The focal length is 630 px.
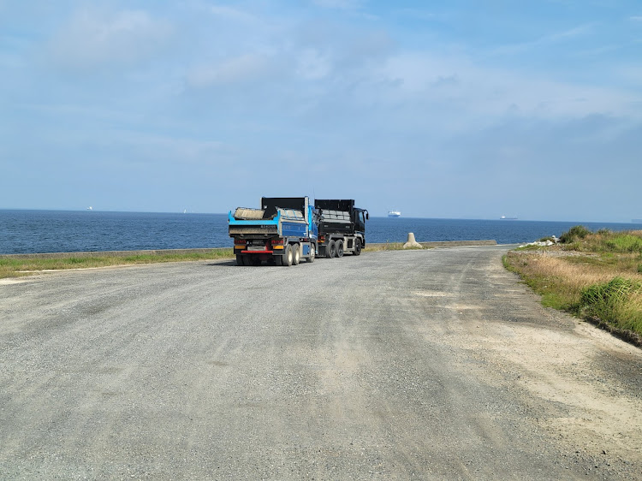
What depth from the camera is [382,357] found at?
9.14 m

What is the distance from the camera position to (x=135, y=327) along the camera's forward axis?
435 inches

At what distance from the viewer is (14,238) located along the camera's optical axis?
7094 centimetres

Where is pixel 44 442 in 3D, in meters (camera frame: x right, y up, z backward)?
(-2.37, -1.73, -5.44)

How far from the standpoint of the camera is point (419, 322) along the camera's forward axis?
40.8ft

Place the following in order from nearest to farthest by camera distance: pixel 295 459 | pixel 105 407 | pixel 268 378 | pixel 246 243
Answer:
1. pixel 295 459
2. pixel 105 407
3. pixel 268 378
4. pixel 246 243

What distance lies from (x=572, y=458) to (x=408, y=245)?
4665cm

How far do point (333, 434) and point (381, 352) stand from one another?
149 inches

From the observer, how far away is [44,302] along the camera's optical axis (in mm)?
13758

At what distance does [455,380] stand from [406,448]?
2643 mm

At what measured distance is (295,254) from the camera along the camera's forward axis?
1118 inches

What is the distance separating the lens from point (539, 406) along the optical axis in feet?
22.9

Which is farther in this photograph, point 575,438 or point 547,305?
point 547,305

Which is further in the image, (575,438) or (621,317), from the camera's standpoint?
(621,317)

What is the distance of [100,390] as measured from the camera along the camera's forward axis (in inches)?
279

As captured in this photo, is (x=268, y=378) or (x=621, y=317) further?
(x=621, y=317)

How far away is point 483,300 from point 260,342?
814cm

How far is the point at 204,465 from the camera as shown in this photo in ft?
16.4

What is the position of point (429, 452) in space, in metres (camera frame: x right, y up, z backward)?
(0.93, -1.81, -5.43)

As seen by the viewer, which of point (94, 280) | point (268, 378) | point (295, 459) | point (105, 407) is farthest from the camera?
point (94, 280)

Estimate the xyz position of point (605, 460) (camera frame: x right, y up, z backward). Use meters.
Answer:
(2.42, -1.87, -5.39)

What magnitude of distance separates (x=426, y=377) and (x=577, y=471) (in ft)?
9.77

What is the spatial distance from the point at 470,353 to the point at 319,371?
2655 millimetres
